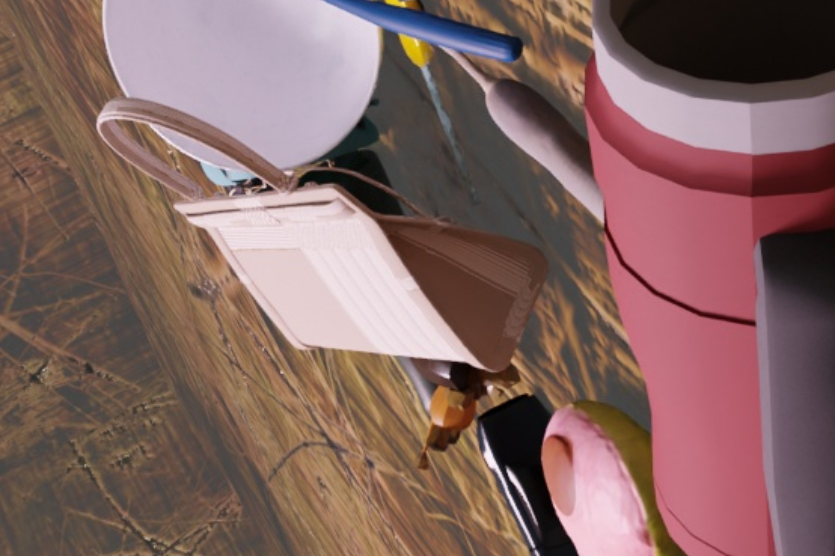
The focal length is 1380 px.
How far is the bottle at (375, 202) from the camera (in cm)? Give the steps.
Endpoints: (308, 172), (427, 412)
Physical size ≈ 16.0 cm
Apparent size = sqrt((427 - 308)^2 + (412 - 172)^2) = 268 px
Depth = focal length * physical size / apparent size = 1380 * 16.0 / 268 = 82.4 cm
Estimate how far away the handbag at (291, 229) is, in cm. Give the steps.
Endpoints: (96, 127), (538, 297)
Physical size ≈ 22.9 cm
Apparent size = sqrt((538 - 96)^2 + (297 - 127)^2) = 474 px
Depth = focal length * physical size / apparent size = 1380 * 22.9 / 474 = 66.7 cm
